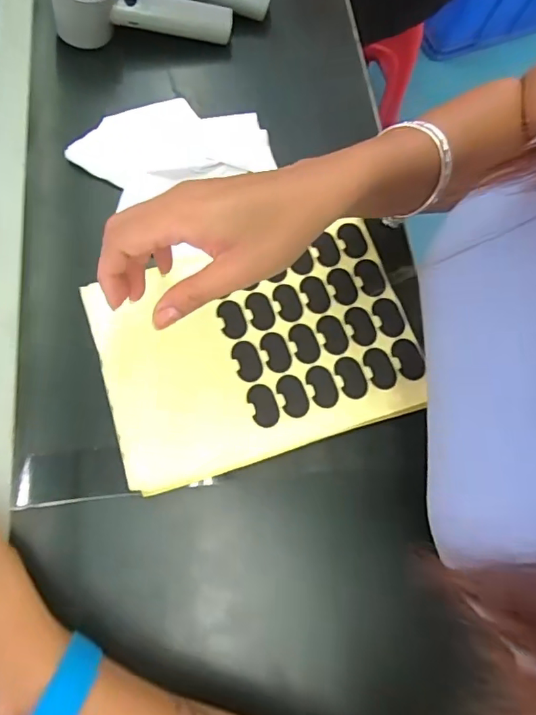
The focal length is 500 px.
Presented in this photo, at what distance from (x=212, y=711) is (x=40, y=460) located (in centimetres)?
17.0

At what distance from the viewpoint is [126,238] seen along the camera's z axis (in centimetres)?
25.1

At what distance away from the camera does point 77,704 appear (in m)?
0.264

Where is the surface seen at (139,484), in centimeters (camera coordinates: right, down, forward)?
(-8.6, 8.0, 33.6)

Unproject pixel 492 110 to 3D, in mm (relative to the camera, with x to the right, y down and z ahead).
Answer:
(140, -157, 322)

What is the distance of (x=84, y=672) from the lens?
0.274 metres

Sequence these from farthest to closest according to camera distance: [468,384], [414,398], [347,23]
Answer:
[347,23]
[414,398]
[468,384]

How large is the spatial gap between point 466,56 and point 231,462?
4.691 ft

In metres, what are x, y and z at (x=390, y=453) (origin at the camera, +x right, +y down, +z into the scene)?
(0.079, 0.061, 0.378)

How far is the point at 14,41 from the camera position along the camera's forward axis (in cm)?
37.1

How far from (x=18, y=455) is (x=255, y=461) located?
0.525ft

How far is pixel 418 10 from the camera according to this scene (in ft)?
2.423

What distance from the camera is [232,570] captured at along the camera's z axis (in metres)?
0.345

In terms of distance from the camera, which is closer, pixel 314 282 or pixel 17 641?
pixel 17 641

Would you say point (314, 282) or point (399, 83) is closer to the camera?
point (314, 282)

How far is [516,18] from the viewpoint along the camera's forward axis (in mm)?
1289

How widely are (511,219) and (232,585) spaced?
0.866ft

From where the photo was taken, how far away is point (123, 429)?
346mm

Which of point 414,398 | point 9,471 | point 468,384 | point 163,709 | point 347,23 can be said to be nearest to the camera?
point 468,384

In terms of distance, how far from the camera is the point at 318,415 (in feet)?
1.210

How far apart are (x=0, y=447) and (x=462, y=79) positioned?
1.548m

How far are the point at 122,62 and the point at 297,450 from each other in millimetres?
366
